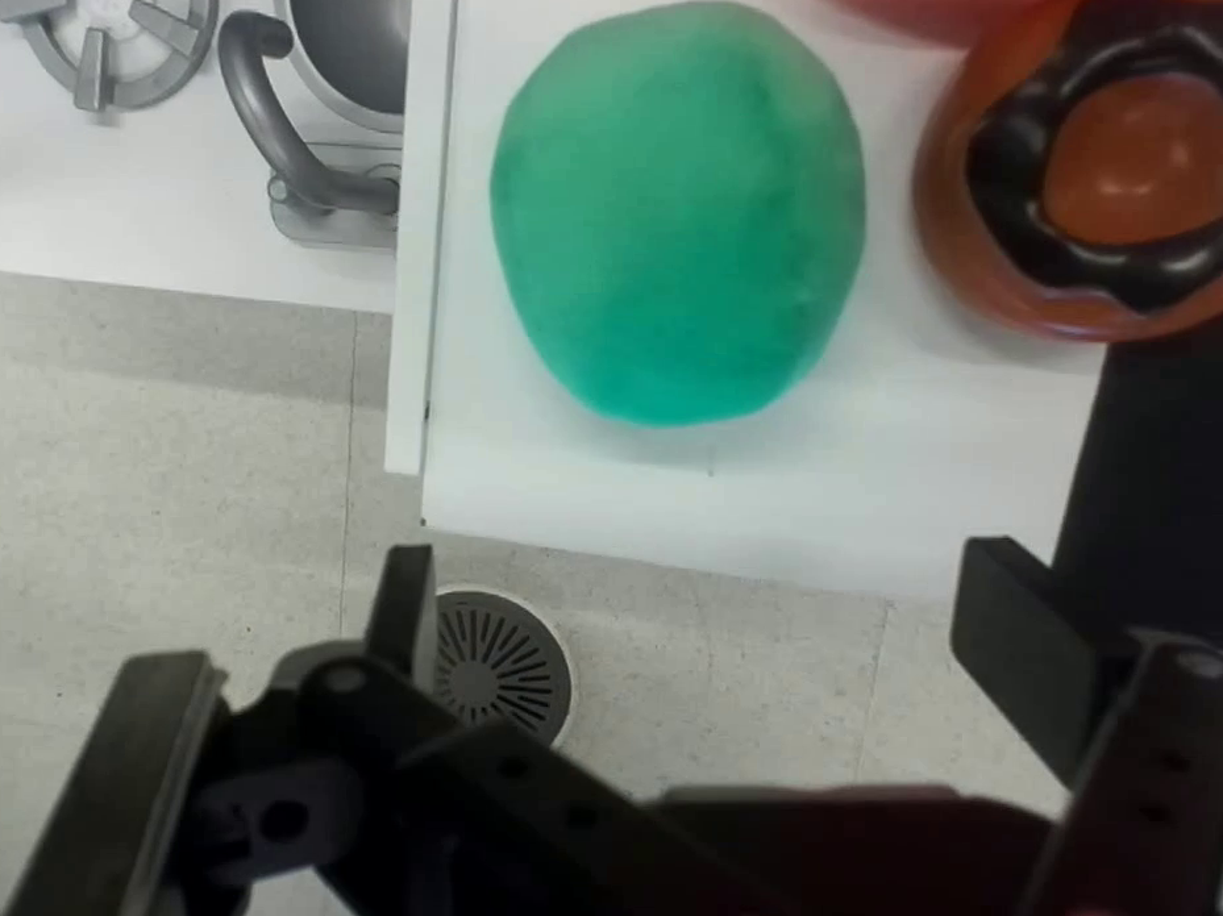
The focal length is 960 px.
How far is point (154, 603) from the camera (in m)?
1.19
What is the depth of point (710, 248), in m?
0.14
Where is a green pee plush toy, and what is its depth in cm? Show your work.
Position in the image: (677, 166)
Edge pixels: (497, 241), (864, 188)
Size in pixels = √((864 - 497)² + (241 - 188)²) = 371 px
True size ≈ 5.9 cm
Distance from the camera = focal length · true size / size in pixels = 960 · 5.9 / 371 = 15.3 cm
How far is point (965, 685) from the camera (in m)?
1.01
